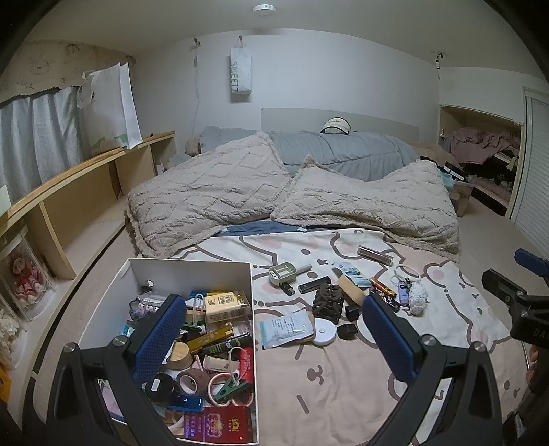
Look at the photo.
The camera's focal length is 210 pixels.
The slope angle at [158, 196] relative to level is 19°.
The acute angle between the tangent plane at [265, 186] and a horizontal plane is 41°.
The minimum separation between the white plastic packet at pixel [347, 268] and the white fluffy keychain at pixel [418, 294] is 3 inches.
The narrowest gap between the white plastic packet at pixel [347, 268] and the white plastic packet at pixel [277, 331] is 5 inches.
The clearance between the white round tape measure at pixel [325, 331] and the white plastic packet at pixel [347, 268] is 5 inches.
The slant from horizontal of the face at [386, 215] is 17°.
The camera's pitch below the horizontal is 29°.
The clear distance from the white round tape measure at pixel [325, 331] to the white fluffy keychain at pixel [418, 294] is 7 inches.
